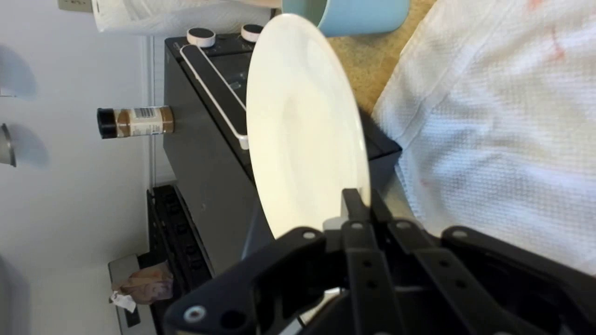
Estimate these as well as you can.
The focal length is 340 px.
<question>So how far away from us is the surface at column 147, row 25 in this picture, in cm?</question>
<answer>About 52.2 cm.</answer>
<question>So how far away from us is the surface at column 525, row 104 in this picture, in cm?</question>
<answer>About 30.9 cm.</answer>
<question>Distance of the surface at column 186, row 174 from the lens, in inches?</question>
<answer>About 20.3 in.</answer>
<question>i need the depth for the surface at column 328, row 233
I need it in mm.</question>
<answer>About 131 mm.</answer>
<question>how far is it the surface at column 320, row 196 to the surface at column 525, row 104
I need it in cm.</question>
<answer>About 21.8 cm.</answer>
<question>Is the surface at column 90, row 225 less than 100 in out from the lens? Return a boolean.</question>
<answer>True</answer>
